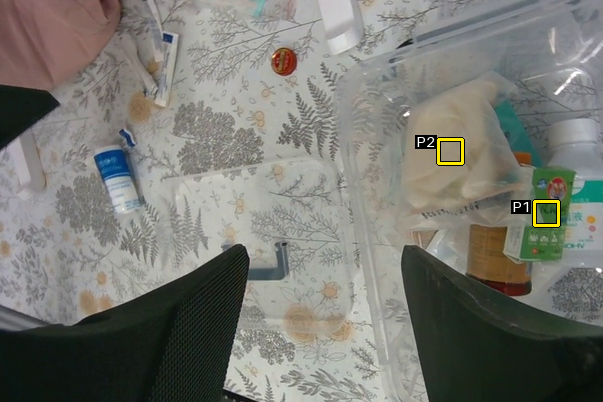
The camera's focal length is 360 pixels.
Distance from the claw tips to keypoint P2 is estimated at 5 inches.
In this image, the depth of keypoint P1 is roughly 9 inches.
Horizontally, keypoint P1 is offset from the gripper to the right.
